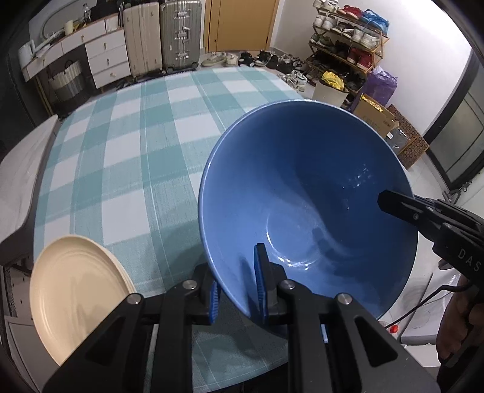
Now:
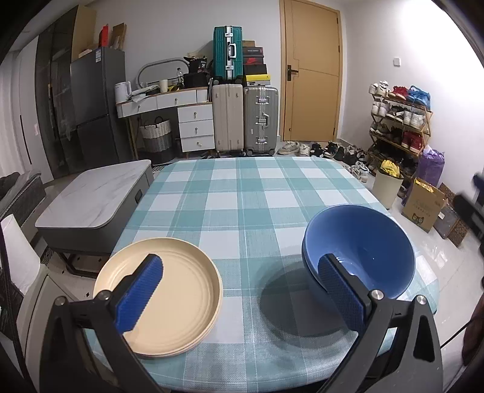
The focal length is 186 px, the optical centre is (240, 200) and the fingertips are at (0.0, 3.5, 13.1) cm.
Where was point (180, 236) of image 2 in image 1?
[81, 217]
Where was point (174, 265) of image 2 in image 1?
[81, 266]
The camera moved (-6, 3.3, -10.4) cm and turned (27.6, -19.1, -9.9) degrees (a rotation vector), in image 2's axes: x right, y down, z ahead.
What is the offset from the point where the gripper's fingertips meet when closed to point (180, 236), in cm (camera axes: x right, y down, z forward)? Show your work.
In image 1: (81, 217)
Lens distortion: too large to triangulate
Estimated depth ≈ 36.0 cm
Right of the camera ≈ -12.2 cm
Down from the camera ≈ 7.2 cm
Offset = (right, down, depth) - fingertips = (-12.2, 7.2, 36.0) - (0.0, 3.5, 13.1) = (-12.2, 3.7, 22.9) cm
Would closing now pinch that exact spot? no
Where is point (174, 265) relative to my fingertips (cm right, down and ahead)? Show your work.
In image 1: (81, 266)
Lens distortion: large, but it mostly cancels out here
Without the rotation = (81, 266) rotated by (-27.6, 19.1, 9.9) degrees = (125, 336)
Shift in y = 336 - 265 = 71 px
Pixels from centre = 336 - 200 = 136 px
Depth = (focal length · move down - pixels from centre · move ahead) / shift = (186 · 3.3 - 136 · (-10.4)) / 71 = (613.8 - (-1414.4)) / 71 = 2028.2 / 71 = 28.6 cm
Right of the camera ≈ -11.0 cm
Down from the camera ≈ 10.9 cm
Offset = (right, down, depth) - fingertips = (-11.0, 10.9, 28.6) - (0.0, 3.5, 13.1) = (-11.0, 7.4, 15.5) cm
Would closing now pinch that exact spot? no
